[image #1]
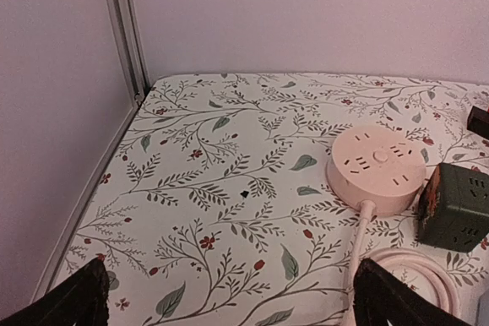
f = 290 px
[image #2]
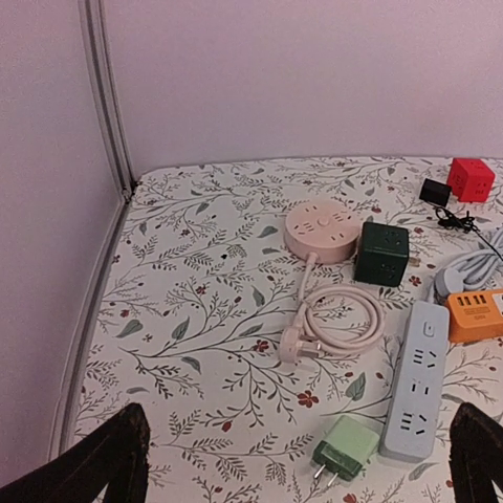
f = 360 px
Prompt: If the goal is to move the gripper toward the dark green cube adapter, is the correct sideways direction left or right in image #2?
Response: right

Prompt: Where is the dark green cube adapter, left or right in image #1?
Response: right

